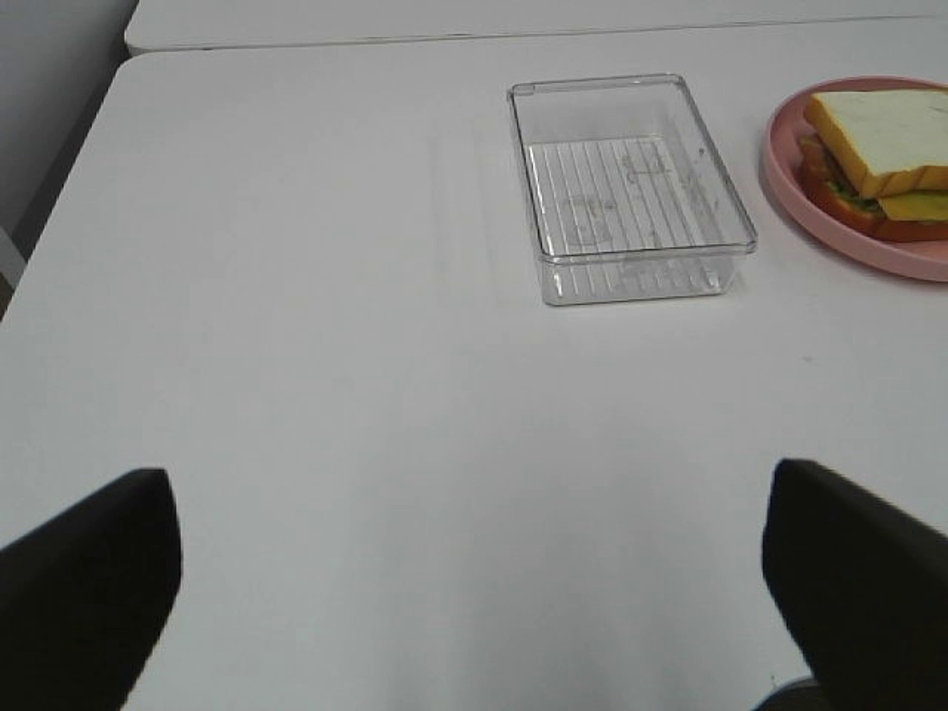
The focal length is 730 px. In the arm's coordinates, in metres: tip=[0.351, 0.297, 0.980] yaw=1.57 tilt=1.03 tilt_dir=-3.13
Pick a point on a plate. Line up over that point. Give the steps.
Plate: at (920, 259)
Spot straight below the gripper: below the image
Gap right in the image ~ 0.283 m
Gap up in the image ~ 0.266 m
Image right, in the arm's axes = (cos(yaw), sin(yaw)) = (cos(1.57), sin(1.57)) = (0.001, 1.000)
Image up, in the arm's axes = (-sin(yaw), cos(yaw)) = (-1.000, 0.001)
Move = gap right * image right + gap up * image up = 0.283 * (0.001, 1.000) + 0.266 * (-1.000, 0.001) = (-0.266, 0.283) m
Goal = tip + move = (0.351, 0.297) + (-0.266, 0.283) = (0.085, 0.580) m
Length of the move = sqrt((-0.266)**2 + 0.283**2) = 0.388 m
Lined up before moving (within 0.02 m)? 0.388 >= 0.02, so no
